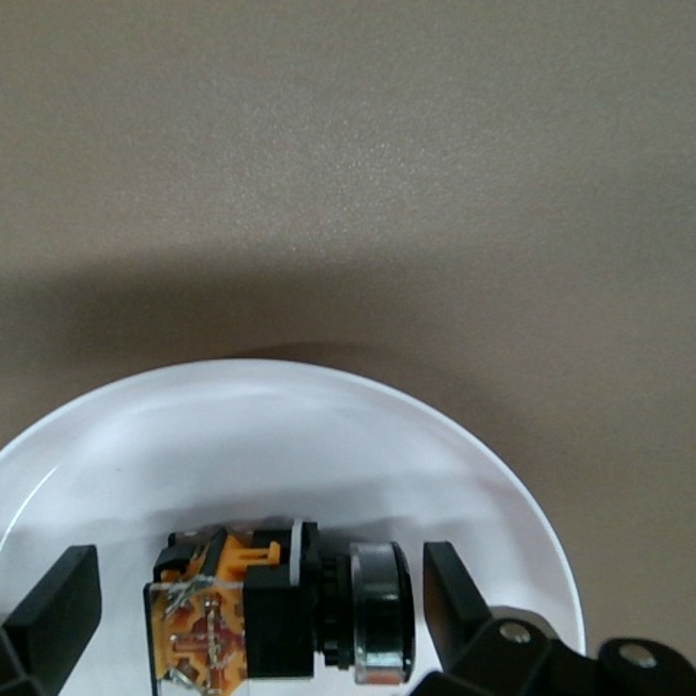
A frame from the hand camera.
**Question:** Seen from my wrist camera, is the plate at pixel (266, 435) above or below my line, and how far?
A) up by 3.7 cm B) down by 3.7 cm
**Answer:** A) up by 3.7 cm

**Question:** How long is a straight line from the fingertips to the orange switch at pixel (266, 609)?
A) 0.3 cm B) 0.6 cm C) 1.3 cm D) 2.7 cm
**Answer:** D) 2.7 cm

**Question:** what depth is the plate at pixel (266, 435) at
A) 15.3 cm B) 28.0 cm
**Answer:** A) 15.3 cm

